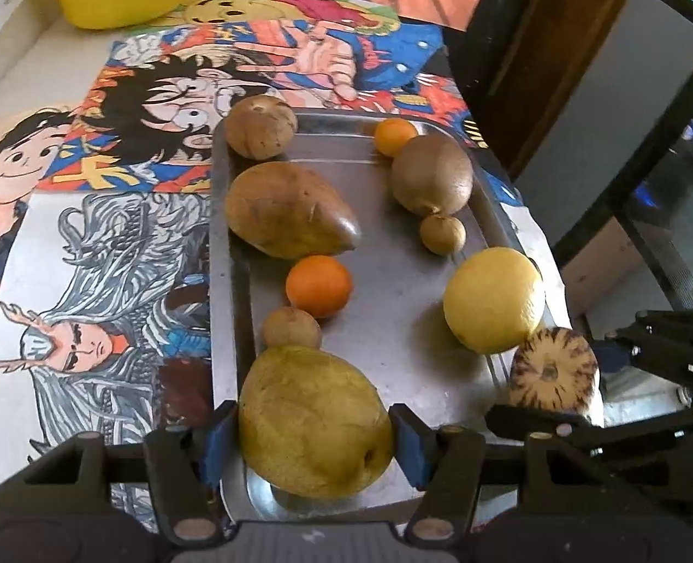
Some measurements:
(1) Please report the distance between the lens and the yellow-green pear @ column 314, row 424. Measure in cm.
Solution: 11.6 cm
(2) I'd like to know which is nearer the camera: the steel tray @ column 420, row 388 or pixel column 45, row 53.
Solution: The steel tray @ column 420, row 388
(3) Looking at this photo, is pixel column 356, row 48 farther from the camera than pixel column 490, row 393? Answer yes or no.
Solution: Yes
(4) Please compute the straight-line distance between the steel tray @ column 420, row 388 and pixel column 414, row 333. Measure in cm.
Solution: 3.2 cm
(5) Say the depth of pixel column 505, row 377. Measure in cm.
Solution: 21.6 cm
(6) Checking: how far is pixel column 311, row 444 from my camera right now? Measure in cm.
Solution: 11.4 cm
